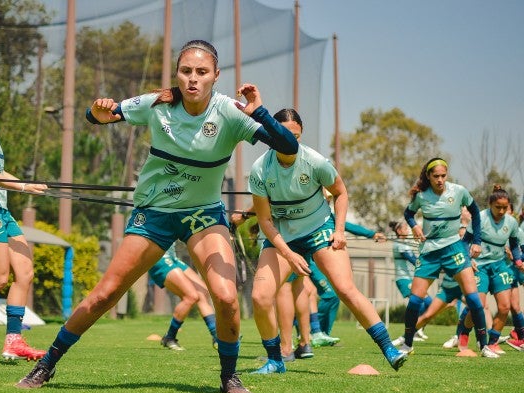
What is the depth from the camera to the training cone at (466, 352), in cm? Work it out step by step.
Opposite edges: (455, 354), (477, 355)
Real size across the view ≈ 25.2 cm
Size in pixels = √((477 - 455)² + (355 - 354)²) = 22 px
Focal length ≈ 950 px
Depth = focal length · real size / size in pixels = 950 · 25.2 / 22 = 1088.2 cm
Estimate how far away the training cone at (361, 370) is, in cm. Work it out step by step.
Opposite edges: (347, 372), (379, 372)
Real size across the view ≈ 25.5 cm
Size in pixels = 379 - 347 = 32 px
Depth = focal length · real size / size in pixels = 950 · 25.5 / 32 = 757.0 cm
